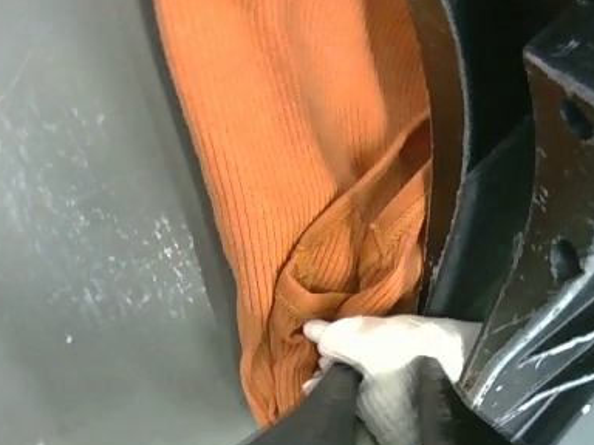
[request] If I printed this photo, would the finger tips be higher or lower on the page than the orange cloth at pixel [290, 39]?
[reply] Lower
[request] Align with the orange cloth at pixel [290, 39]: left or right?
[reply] Left
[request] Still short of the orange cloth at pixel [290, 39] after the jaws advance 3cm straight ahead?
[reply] Yes
